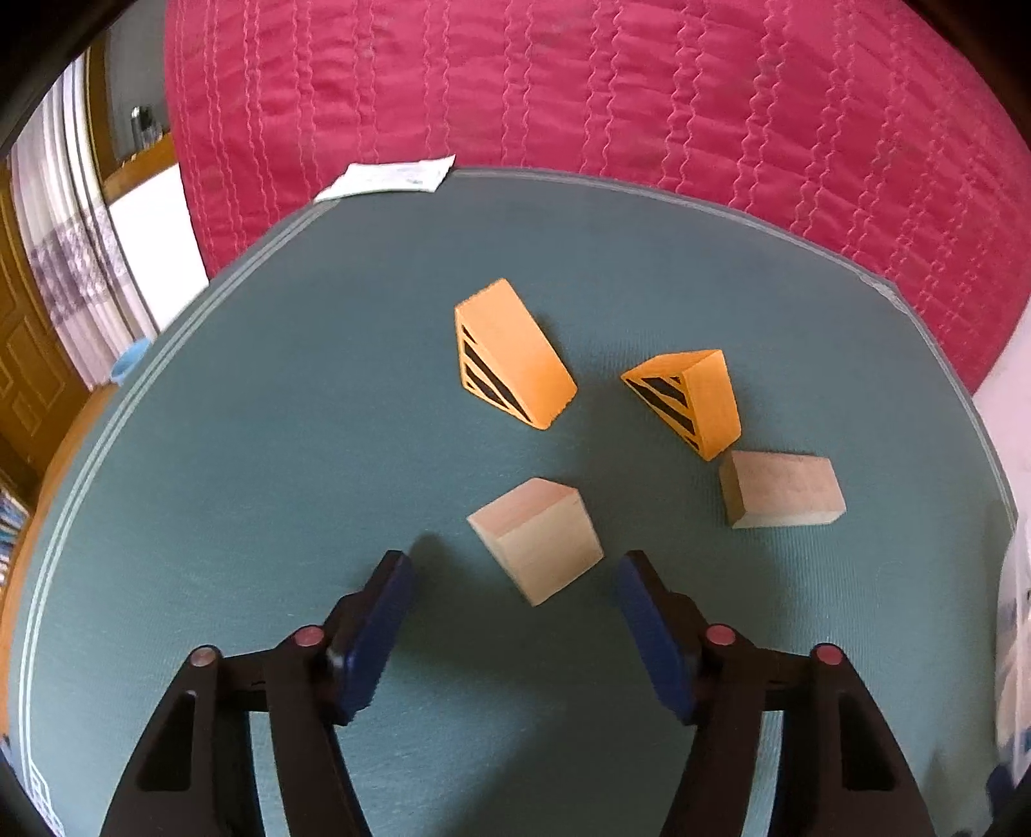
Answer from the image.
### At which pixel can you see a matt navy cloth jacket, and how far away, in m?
The camera can't see the matt navy cloth jacket from here.

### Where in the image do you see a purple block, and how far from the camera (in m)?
I'd need a view that shows the purple block, and this one doesn't.

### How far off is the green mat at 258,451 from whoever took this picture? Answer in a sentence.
The depth of the green mat at 258,451 is 0.151m.

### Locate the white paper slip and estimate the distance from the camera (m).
393,176, 0.355m

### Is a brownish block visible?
Yes.

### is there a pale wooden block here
Yes.

